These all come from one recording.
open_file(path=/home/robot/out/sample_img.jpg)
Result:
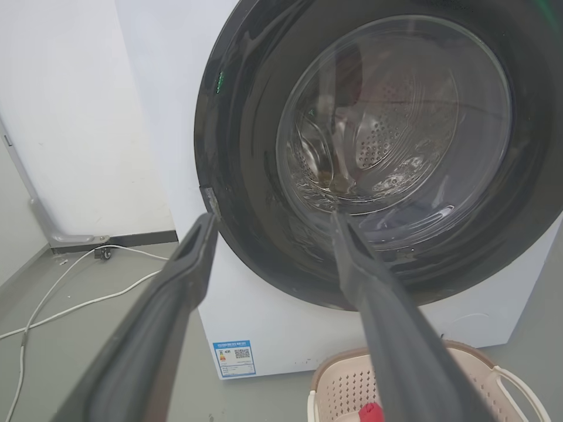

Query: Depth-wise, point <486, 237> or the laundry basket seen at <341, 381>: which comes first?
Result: Point <486, 237>
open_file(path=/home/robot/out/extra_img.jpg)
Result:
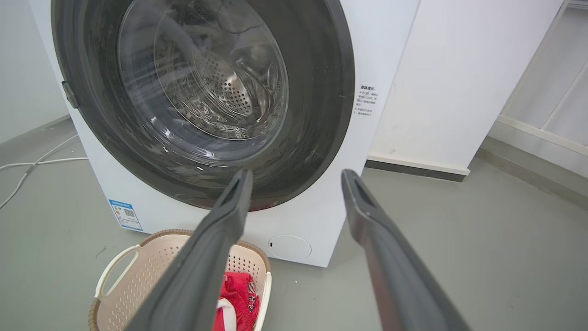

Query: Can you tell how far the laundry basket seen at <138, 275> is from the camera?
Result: 48.8 cm
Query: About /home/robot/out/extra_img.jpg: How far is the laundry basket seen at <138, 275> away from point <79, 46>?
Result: 45.8 cm
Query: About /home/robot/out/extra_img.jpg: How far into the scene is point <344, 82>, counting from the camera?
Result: 30.0 cm
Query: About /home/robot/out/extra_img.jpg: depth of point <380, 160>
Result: 108.8 cm
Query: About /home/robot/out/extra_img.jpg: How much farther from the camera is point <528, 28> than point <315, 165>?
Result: 34.5 cm
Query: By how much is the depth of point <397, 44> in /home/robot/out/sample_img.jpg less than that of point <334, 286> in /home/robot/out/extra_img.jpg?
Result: 27.9 cm
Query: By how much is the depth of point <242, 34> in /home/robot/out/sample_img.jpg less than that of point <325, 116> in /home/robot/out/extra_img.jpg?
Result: 5.3 cm
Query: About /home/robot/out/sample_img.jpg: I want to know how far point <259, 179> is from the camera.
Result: 36.8 cm
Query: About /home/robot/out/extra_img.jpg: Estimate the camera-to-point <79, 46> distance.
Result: 35.1 cm
